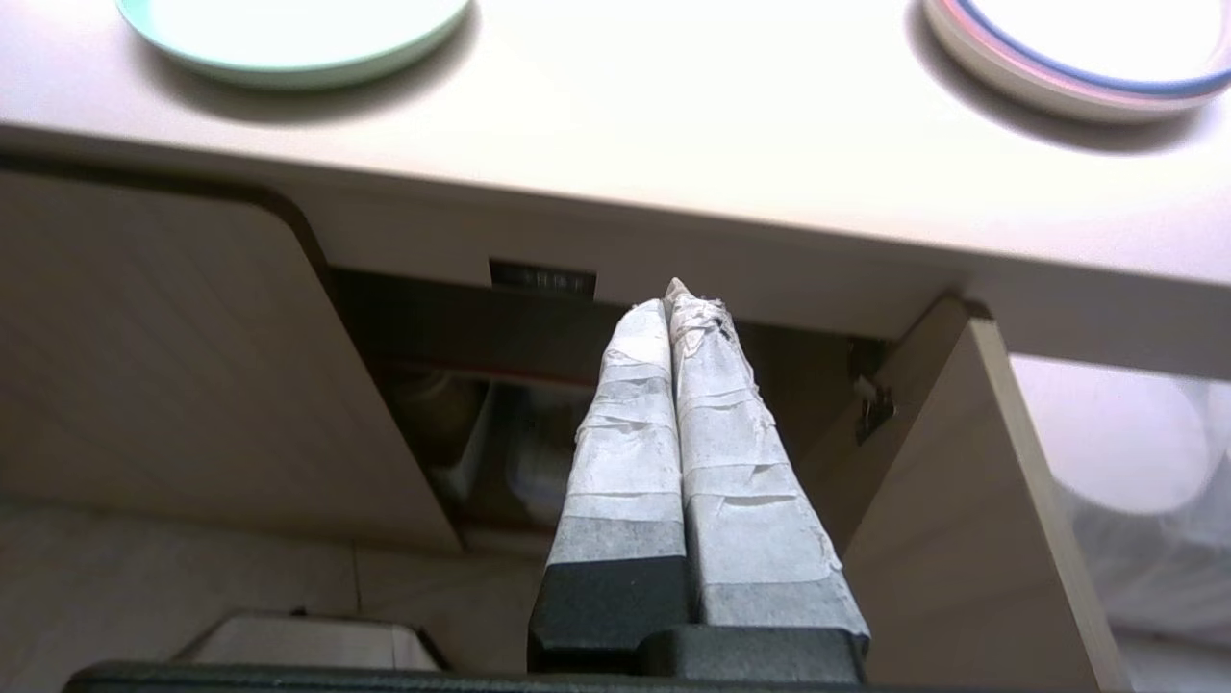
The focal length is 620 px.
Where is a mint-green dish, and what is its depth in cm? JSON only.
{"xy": [266, 44], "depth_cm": 35.1}
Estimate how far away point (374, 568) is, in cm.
106.0
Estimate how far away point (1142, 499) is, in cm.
69.6
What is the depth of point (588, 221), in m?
0.33
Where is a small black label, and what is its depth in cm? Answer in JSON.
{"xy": [527, 277], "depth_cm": 38.3}
